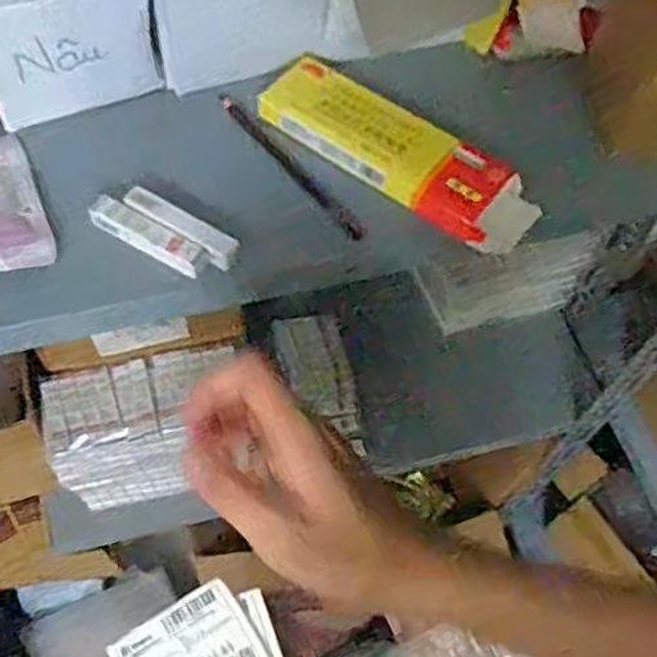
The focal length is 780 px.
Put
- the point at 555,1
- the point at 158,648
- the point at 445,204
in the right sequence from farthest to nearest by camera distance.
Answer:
1. the point at 555,1
2. the point at 445,204
3. the point at 158,648

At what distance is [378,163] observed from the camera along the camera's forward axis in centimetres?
61.2

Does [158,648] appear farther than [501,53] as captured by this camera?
No

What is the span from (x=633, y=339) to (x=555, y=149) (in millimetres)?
254

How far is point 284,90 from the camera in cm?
63.7

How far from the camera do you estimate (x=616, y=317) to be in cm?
94.7

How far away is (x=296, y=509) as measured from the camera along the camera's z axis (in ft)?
1.22

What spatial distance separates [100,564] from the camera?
1.31 metres

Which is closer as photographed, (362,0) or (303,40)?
(303,40)

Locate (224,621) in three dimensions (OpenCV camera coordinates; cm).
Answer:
(-5.4, 15.3, 39.4)

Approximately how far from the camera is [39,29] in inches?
22.31

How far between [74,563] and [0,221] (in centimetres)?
91.4

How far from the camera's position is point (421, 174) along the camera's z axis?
612mm

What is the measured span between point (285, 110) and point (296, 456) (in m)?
0.34

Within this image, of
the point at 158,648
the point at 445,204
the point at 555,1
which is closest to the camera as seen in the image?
the point at 158,648

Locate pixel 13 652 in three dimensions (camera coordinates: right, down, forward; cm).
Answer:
(-51.7, 53.3, 121.1)

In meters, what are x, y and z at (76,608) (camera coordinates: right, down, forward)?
(-0.436, 0.484, 1.287)

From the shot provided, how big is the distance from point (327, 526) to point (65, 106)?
43.4 centimetres

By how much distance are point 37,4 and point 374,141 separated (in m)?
0.26

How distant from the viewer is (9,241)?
54.8cm

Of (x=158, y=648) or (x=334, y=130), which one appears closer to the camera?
(x=158, y=648)

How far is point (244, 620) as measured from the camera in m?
0.39

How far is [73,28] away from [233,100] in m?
0.14
